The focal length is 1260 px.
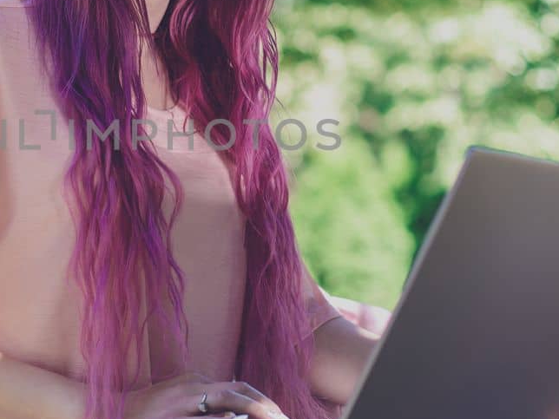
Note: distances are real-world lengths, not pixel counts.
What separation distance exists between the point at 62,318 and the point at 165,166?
295 mm

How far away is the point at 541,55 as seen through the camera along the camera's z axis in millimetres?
9373

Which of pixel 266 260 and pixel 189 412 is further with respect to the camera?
pixel 266 260

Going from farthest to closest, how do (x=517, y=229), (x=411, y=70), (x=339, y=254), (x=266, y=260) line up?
1. (x=411, y=70)
2. (x=339, y=254)
3. (x=266, y=260)
4. (x=517, y=229)

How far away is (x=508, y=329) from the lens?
1.52m

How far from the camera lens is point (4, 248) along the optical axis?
68.6 inches

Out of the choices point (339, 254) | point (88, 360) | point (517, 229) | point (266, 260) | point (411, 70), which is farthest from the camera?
point (411, 70)

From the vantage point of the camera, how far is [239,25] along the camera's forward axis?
2267 millimetres

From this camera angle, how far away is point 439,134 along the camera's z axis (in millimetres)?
15128

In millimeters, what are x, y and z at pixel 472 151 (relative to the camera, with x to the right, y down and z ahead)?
(190, -58, 1279)

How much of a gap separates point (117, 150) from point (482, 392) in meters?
0.62

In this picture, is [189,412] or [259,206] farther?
[259,206]

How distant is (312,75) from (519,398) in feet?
45.1

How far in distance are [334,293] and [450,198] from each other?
9.75m

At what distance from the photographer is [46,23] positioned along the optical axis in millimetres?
1861

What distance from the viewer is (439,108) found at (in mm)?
13710

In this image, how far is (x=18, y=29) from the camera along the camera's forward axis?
183cm

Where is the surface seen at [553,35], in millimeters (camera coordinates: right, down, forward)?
(1957, -1259, 9286)

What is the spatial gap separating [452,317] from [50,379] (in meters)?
0.56

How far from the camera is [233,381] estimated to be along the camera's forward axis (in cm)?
181

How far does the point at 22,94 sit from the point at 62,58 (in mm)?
90

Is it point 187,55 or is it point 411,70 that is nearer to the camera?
point 187,55

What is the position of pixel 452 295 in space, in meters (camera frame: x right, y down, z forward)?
(0.18, 0.09, 1.37)
